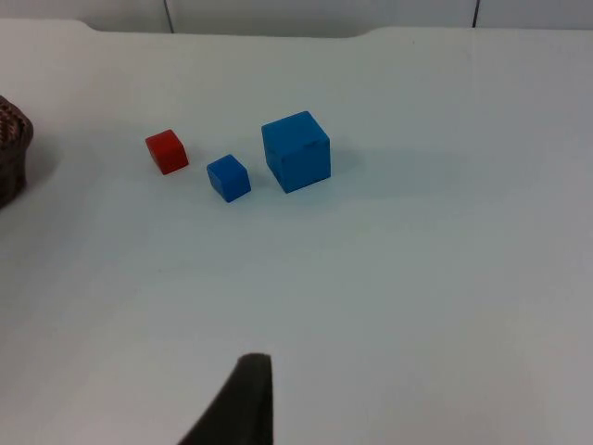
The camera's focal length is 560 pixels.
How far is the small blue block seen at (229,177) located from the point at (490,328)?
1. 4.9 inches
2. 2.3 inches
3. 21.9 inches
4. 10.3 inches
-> 4
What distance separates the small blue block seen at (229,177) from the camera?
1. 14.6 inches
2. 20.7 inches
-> 2
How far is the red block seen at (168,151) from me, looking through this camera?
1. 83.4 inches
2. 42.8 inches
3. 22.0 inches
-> 3
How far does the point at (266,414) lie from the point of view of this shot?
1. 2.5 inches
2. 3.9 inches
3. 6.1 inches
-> 2
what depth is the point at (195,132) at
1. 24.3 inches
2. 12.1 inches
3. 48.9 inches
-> 1
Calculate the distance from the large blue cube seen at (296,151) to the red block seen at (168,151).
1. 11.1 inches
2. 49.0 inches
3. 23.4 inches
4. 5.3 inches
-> 4
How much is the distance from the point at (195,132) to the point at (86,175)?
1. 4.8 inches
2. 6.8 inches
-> 1
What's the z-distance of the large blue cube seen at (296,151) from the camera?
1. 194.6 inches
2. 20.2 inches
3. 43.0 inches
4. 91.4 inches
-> 2
